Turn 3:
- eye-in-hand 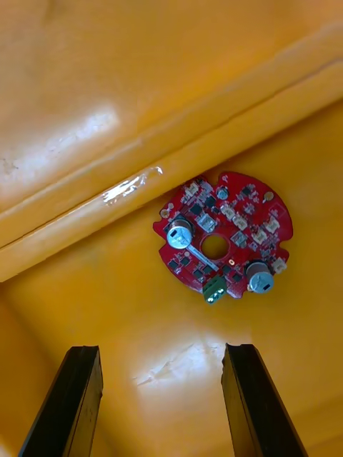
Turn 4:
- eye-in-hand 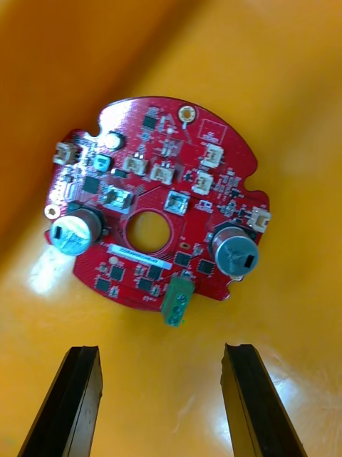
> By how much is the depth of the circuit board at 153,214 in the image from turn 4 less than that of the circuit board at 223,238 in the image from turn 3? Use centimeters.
7.2 cm
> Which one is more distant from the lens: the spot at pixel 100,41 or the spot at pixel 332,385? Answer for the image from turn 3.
the spot at pixel 332,385
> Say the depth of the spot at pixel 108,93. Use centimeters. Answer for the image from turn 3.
18.1 cm
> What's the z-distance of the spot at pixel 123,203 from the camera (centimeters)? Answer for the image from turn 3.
13.4 cm
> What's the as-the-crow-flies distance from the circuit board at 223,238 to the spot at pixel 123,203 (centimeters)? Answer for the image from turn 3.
9.0 cm
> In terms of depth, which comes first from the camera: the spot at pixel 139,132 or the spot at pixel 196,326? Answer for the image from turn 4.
the spot at pixel 139,132
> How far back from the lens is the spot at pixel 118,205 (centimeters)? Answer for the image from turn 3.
13.4 cm
